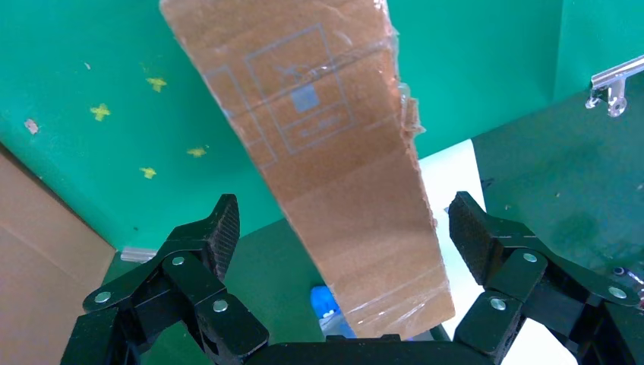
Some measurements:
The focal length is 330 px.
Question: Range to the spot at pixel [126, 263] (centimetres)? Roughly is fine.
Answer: Its depth is about 36 centimetres.

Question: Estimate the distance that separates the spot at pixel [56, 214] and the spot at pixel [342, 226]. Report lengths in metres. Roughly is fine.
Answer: Around 0.30 metres, point to point.

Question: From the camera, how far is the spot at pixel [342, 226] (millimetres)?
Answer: Close to 120 millimetres.

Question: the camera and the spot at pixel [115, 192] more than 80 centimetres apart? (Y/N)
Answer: N

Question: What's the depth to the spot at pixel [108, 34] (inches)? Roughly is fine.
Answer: Its depth is about 10 inches.

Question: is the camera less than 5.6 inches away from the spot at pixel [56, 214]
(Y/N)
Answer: N

